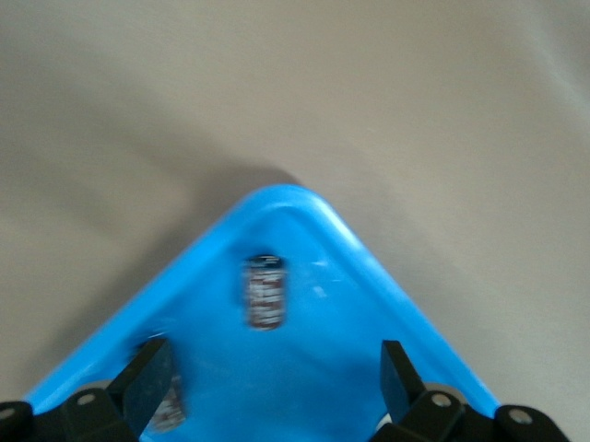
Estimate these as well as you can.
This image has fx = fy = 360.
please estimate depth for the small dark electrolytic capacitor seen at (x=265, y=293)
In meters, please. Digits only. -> 0.234
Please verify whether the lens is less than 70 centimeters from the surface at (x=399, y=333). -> Yes.
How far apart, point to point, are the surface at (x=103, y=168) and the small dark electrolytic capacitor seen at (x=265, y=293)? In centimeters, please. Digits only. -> 13.0
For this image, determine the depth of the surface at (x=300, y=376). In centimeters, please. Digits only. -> 29.2
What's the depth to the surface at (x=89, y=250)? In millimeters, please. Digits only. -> 238
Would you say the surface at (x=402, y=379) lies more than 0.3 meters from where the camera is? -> No.
